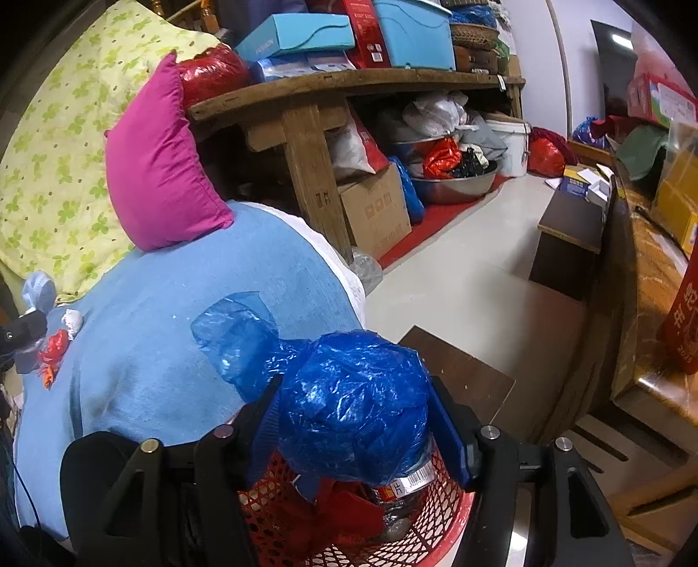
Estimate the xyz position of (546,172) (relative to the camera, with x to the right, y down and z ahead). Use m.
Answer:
(1.206, -0.843, 1.188)

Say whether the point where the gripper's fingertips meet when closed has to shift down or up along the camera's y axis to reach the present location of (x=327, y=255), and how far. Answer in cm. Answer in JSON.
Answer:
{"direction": "up", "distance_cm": 11.0}

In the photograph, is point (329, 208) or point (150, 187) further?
point (329, 208)

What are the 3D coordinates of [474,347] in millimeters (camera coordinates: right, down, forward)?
(313, 102, 637)

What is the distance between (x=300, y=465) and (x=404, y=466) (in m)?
0.043

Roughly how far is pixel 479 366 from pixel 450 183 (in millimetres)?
952

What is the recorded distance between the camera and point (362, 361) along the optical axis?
98 mm

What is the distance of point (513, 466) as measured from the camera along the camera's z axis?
0.179ft

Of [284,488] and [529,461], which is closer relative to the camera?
[529,461]

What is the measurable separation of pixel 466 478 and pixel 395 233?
0.987 meters

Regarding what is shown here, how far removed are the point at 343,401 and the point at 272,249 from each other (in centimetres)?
31.2

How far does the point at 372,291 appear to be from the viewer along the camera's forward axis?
878 millimetres

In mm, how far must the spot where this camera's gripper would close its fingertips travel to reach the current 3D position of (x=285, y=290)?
210

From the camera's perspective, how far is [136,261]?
1.607 ft

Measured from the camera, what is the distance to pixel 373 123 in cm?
98.0

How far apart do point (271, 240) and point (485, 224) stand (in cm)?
95.8

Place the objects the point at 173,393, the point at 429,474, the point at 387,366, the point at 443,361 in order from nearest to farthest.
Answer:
the point at 387,366
the point at 429,474
the point at 173,393
the point at 443,361

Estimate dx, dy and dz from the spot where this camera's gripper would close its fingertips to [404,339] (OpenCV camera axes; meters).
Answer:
(0.083, 0.015, 0.305)

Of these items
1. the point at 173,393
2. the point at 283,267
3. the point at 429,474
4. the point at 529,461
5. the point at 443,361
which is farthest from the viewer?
the point at 443,361

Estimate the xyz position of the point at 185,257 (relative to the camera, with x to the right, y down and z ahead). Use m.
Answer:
(-0.297, -0.089, 0.403)

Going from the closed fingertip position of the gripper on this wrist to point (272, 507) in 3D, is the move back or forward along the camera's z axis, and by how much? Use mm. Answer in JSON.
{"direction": "forward", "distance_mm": 89}

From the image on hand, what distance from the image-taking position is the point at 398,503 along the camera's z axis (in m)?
0.225

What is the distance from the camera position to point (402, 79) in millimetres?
559

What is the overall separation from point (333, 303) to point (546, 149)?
170.9 centimetres

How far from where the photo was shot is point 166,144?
0.990 feet

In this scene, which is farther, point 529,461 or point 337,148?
point 337,148

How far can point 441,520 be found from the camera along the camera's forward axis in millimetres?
165
